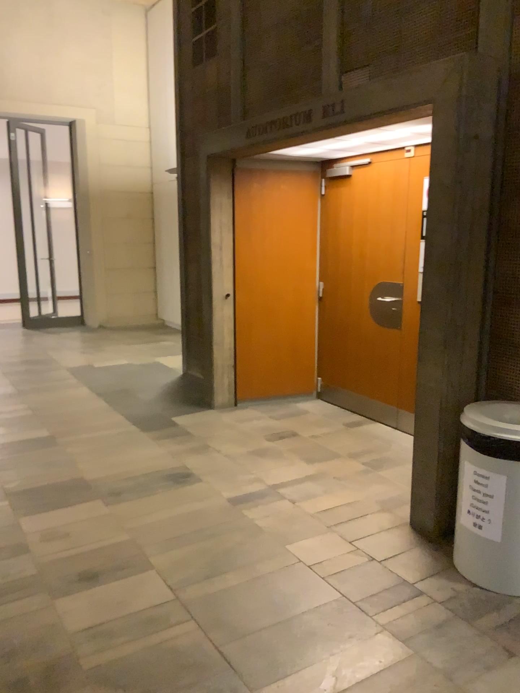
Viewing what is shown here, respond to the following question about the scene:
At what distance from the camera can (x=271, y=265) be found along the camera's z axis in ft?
16.3

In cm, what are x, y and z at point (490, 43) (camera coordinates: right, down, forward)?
(107, -137, 267)

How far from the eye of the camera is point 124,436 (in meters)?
4.28

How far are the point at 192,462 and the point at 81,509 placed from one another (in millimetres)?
861

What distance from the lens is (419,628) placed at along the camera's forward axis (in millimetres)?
2221

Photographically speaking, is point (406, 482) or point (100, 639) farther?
point (406, 482)

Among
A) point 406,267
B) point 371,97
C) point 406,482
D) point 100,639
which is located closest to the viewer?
point 100,639

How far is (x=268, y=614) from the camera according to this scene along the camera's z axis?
2.29m

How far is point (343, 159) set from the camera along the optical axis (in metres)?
4.61

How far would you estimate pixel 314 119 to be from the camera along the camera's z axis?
3.43 metres

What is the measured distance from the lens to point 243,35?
4668 millimetres

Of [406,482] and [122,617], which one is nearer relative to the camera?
[122,617]

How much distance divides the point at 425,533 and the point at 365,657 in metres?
0.94

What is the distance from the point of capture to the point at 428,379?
2820 mm

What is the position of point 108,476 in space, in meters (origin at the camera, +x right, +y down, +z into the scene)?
(-0.93, 0.85, 3.58)

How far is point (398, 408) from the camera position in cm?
446

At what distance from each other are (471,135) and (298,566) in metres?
2.12

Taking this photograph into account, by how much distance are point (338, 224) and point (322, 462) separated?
2108 millimetres

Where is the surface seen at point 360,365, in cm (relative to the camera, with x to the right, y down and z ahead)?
(85, 22, 485)

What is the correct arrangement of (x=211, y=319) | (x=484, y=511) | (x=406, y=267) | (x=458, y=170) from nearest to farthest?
1. (x=484, y=511)
2. (x=458, y=170)
3. (x=406, y=267)
4. (x=211, y=319)

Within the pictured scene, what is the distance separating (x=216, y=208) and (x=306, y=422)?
1892 millimetres

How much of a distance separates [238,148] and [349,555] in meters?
2.94

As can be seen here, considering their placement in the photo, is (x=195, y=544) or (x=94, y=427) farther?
(x=94, y=427)
